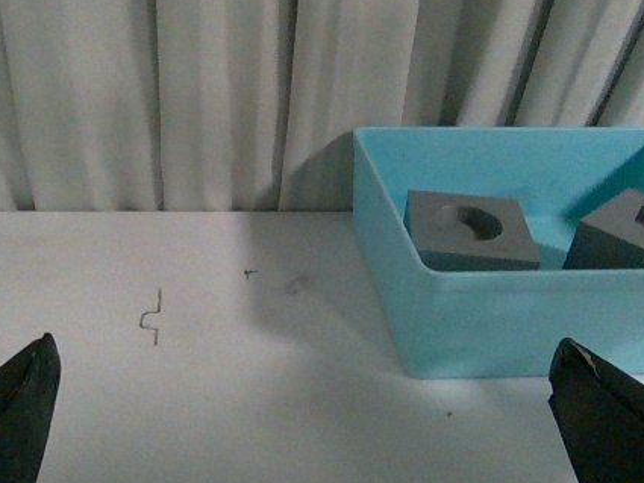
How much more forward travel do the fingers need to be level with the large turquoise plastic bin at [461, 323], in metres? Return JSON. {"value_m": 0.236}
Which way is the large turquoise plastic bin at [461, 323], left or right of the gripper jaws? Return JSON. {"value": "right"}
